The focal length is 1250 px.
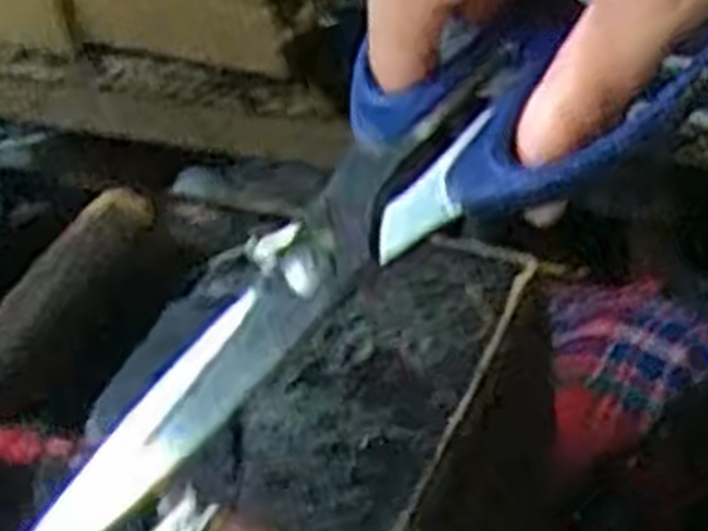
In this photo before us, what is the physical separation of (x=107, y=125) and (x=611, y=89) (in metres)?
1.01

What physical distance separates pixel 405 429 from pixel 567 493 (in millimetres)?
169

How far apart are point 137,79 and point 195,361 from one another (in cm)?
93.5

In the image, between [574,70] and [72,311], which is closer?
[574,70]

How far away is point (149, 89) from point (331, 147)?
7.90 inches

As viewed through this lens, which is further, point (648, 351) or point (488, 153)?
point (648, 351)

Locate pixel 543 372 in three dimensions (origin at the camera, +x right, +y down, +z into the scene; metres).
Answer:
(0.064, 0.036, 0.426)

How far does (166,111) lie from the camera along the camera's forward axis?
117.5 centimetres

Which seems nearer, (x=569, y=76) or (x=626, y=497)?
(x=569, y=76)

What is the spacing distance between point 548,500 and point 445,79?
25.9 cm

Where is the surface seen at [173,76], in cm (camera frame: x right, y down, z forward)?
(-15.9, -16.8, 111.2)

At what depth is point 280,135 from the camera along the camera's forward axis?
42.30 inches

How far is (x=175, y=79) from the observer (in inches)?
43.95

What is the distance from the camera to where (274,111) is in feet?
3.45

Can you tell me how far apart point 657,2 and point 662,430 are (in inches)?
11.02

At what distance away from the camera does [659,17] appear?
0.25 m

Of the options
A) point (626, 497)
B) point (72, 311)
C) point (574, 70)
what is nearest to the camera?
point (574, 70)

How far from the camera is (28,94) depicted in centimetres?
121.8

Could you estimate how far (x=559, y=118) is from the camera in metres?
0.26

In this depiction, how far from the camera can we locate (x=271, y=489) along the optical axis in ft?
1.10

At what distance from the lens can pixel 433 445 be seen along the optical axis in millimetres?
335

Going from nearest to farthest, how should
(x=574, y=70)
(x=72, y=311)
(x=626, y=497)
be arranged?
1. (x=574, y=70)
2. (x=72, y=311)
3. (x=626, y=497)

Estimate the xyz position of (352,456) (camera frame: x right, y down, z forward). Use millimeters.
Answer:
(0, 50, 338)
